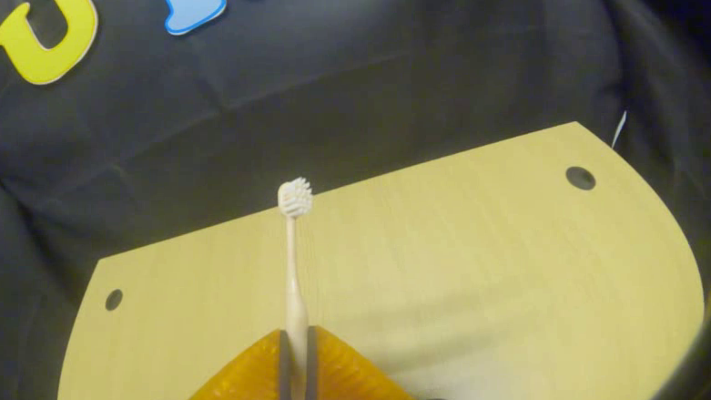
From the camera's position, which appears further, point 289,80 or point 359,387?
point 289,80

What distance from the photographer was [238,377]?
0.086 metres

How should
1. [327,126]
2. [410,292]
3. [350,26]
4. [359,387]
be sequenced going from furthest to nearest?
[327,126]
[350,26]
[410,292]
[359,387]

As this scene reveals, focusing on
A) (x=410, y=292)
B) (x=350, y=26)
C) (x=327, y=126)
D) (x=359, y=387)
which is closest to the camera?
(x=359, y=387)

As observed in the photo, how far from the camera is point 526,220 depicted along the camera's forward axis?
1.129 feet

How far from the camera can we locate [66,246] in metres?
0.514

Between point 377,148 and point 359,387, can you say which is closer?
point 359,387

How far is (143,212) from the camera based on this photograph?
0.496m

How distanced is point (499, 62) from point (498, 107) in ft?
0.317

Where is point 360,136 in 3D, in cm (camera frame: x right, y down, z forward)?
(1.2, -11.8, 46.7)

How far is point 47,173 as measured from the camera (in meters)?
0.378

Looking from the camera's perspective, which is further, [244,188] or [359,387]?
[244,188]

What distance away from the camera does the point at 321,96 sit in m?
0.415

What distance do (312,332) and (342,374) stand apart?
39 millimetres

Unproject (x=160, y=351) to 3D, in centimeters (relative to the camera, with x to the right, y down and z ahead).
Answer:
(-25.3, 23.5, 27.9)

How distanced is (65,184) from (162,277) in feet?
1.248

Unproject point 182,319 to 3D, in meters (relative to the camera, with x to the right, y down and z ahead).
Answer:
(-0.234, 0.190, 0.321)

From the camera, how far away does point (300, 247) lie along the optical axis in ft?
1.312

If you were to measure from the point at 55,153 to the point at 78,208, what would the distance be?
0.172m

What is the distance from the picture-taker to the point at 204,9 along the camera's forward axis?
0.295 metres

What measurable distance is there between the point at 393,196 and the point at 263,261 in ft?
0.725

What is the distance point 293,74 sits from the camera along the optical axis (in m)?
0.387

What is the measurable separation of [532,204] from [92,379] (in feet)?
2.408
